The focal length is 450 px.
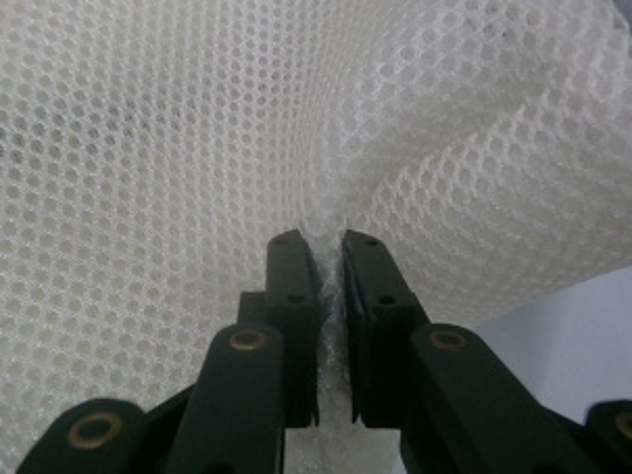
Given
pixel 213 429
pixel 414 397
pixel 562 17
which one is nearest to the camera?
pixel 213 429

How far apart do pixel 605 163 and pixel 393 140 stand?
42mm

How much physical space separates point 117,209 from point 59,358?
0.042 metres

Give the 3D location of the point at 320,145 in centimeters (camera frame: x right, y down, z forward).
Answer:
(0.1, -2.2, 10.8)

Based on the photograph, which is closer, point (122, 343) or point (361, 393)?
point (361, 393)

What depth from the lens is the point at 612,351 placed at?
204 mm

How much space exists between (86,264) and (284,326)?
0.069 meters

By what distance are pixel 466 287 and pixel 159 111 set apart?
10.7 centimetres

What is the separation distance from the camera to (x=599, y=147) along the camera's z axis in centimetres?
9.5

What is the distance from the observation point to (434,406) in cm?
6.3

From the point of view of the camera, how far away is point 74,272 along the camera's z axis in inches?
4.51

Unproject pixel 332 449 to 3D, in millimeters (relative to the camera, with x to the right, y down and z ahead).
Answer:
(4, 49, 104)

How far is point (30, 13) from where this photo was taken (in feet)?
0.423

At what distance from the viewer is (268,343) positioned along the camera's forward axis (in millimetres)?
70

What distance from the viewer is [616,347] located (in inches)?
8.07

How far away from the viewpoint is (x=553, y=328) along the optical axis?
0.650ft

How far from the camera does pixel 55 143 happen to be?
4.77 inches

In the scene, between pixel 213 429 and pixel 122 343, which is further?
pixel 122 343

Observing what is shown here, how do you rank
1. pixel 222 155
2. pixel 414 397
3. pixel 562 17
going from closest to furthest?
pixel 414 397
pixel 562 17
pixel 222 155

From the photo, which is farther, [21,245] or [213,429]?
[21,245]

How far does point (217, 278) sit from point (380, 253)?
0.052m

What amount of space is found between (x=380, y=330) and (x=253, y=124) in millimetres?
100

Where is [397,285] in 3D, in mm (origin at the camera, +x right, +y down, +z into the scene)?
(14, 9, 83)
